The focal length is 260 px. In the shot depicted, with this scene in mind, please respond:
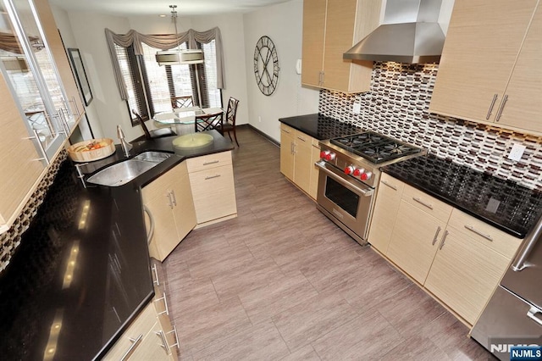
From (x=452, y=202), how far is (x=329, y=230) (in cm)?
137

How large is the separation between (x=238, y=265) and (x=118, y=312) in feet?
4.86

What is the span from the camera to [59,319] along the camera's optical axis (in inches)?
40.4

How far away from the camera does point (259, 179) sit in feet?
13.3

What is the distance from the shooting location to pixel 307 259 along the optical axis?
2.54 metres

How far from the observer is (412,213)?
2.08m

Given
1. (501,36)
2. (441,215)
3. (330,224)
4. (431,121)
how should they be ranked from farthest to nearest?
1. (330,224)
2. (431,121)
3. (441,215)
4. (501,36)

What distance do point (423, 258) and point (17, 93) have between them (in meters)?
2.72

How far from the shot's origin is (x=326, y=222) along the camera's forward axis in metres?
3.07

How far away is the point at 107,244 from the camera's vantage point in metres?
1.44

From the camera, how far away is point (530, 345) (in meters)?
1.51

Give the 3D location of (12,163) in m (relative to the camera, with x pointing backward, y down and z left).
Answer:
(-0.97, -0.07, 0.97)

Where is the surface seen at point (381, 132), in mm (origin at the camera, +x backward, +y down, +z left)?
(-2891, -538, -1242)

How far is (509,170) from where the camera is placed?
1.91 metres

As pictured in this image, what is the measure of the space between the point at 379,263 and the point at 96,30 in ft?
18.0

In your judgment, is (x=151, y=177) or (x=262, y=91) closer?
(x=151, y=177)

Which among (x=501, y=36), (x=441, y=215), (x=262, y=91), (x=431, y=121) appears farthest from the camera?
(x=262, y=91)

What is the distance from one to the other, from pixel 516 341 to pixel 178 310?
2291 mm

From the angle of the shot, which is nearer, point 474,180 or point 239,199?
point 474,180

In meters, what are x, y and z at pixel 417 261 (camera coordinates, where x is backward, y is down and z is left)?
(-2.14, 0.67, -1.22)

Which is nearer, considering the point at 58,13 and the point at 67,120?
the point at 67,120

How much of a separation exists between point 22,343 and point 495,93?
266cm

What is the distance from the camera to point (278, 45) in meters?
4.51
